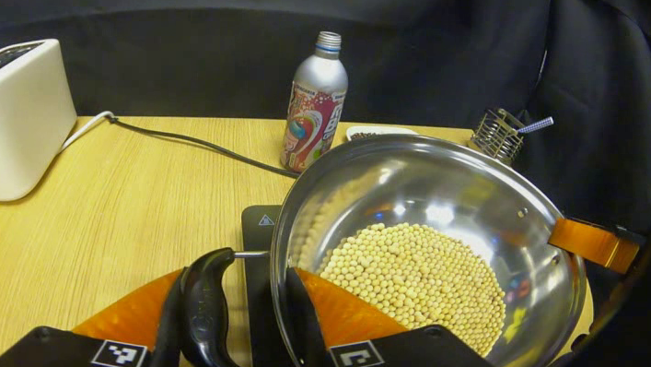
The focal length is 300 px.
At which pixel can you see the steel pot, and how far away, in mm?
(434,248), 248 mm

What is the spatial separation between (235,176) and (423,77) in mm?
472

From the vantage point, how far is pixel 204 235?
254mm

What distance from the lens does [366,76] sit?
21.98 inches

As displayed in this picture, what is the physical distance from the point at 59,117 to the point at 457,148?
478 mm

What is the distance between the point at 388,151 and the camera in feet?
0.827

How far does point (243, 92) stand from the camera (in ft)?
1.653

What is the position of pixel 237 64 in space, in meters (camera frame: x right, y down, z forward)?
(-0.148, -0.239, 0.463)

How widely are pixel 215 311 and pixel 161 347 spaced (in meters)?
0.036

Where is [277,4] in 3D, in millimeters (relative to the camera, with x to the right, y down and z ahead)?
(-63, -346, 415)

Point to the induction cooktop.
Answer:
(259, 241)

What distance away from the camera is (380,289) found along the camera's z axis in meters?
0.206

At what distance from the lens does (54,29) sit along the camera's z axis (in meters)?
0.271

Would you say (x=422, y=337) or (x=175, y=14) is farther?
(x=175, y=14)

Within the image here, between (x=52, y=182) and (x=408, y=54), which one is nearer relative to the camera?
(x=52, y=182)

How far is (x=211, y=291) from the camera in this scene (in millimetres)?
118

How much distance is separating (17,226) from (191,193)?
20.4cm

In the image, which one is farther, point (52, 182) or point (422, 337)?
point (52, 182)

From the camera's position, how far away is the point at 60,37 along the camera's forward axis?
28.7cm

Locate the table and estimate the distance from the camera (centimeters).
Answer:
(75, 239), 19.6 centimeters
